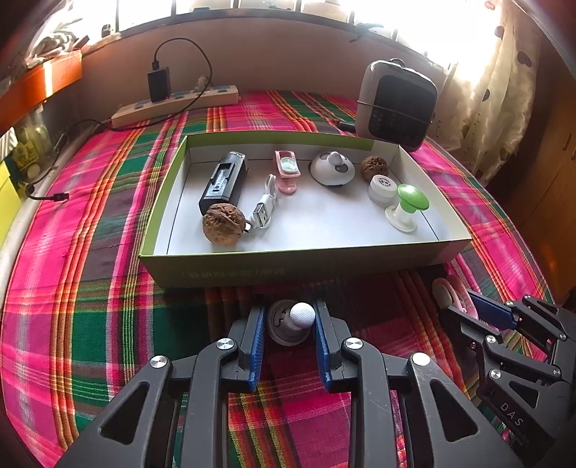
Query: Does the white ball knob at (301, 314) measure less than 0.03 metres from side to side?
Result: yes
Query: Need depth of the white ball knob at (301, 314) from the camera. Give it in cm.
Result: about 9.8 centimetres
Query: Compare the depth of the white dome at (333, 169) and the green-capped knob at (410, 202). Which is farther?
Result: the white dome
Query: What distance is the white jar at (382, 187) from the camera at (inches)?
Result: about 7.4 inches
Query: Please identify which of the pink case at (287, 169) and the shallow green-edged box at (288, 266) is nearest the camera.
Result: the shallow green-edged box
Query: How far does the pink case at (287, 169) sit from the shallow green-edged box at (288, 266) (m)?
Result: about 0.095 metres
